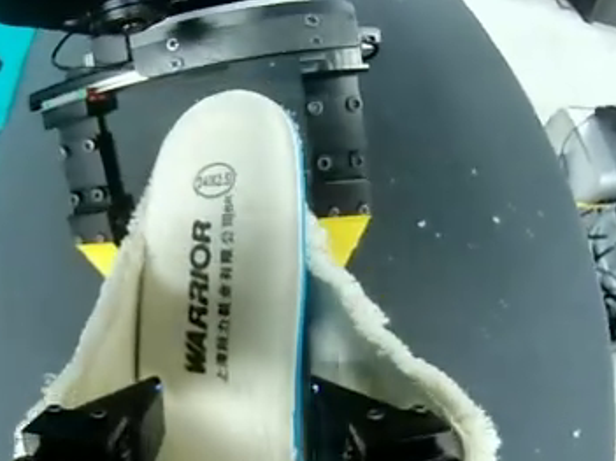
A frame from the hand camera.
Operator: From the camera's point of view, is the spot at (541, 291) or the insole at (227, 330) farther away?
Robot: The spot at (541, 291).
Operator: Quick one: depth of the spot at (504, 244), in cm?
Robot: 18.0 cm.
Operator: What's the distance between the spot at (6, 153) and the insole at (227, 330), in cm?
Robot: 23.2 cm.
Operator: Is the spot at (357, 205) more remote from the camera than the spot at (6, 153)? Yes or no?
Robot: No.
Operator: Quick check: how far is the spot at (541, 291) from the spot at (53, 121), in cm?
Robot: 24.6 cm.
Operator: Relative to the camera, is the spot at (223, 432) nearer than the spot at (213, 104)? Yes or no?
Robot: Yes.
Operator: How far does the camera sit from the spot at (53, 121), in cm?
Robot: 11.7 cm.
